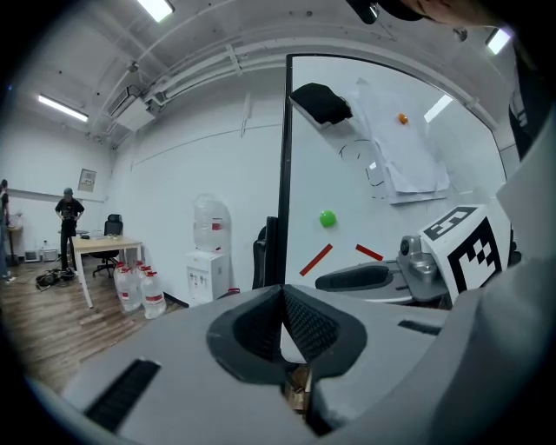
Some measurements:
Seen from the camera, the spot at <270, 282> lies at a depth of 9.4 in.
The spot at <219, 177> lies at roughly 48.4 in from the camera.
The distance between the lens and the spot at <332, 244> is 9.1 in.
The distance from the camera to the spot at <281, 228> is 9.7 in.
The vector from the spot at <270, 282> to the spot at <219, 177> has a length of 50.5 in.
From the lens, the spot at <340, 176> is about 9.2 in away.
